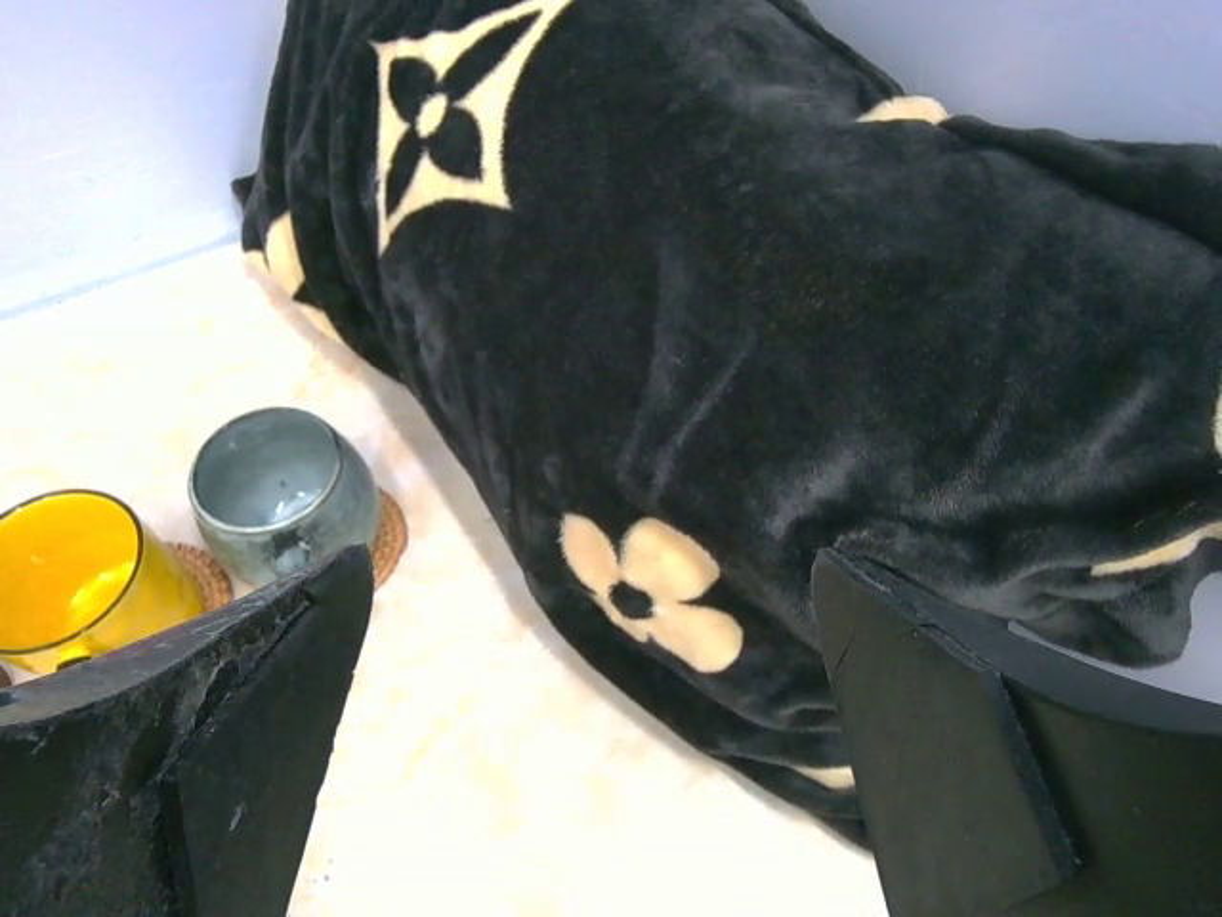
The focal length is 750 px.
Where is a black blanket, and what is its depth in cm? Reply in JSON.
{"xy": [728, 310], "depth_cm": 27.4}
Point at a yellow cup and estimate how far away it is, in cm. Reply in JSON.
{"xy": [90, 583], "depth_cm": 43.3}
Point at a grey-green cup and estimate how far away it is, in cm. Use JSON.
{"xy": [281, 488], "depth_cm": 46.9}
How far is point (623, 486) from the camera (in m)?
0.313
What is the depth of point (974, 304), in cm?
25.1
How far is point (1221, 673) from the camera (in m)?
0.342
